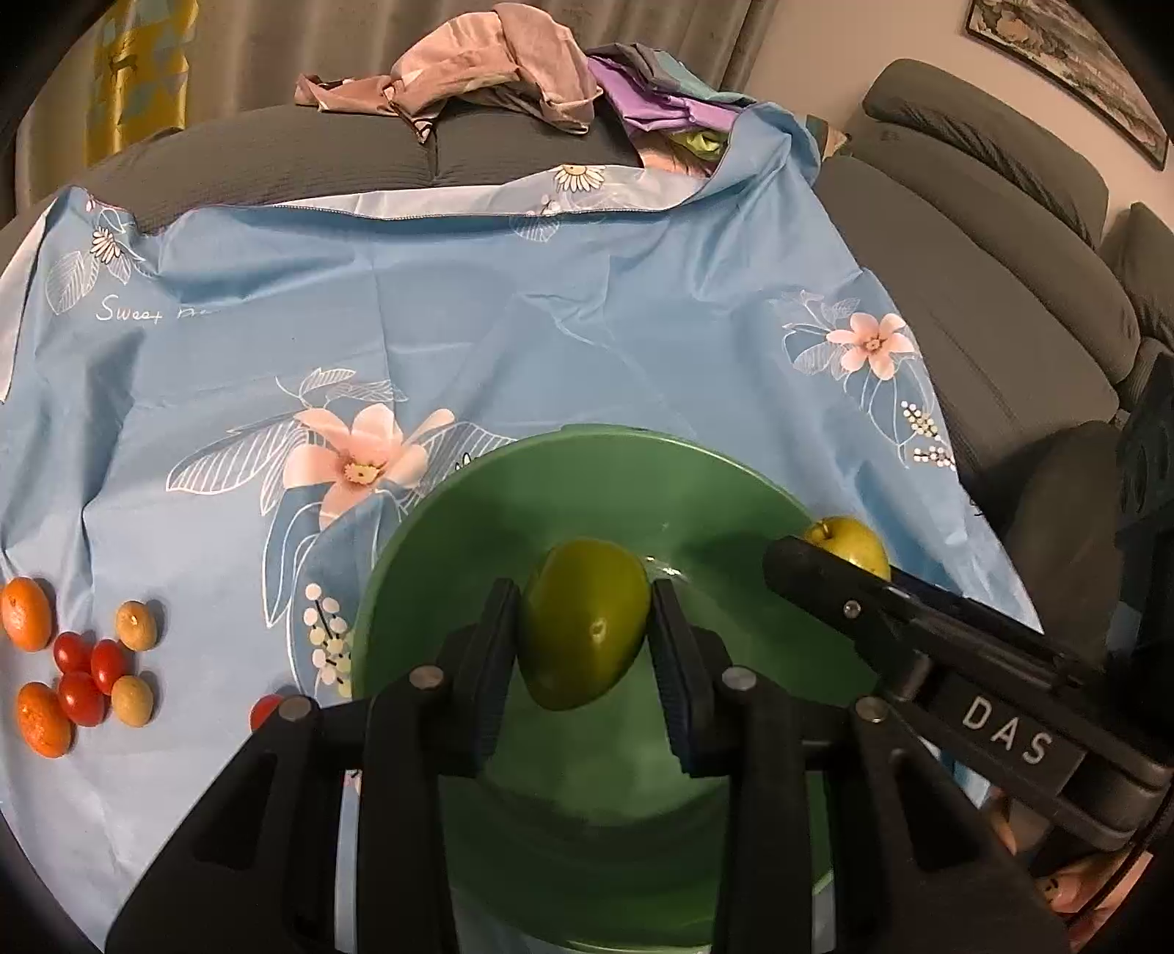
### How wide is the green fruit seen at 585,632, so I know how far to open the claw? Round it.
Just about 3 centimeters.

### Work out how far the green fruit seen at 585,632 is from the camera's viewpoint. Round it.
The depth is 10 centimeters.

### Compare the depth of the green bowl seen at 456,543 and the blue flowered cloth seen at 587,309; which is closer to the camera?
The green bowl is closer to the camera.

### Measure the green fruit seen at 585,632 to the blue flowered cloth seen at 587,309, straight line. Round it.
They're about 37 centimeters apart.

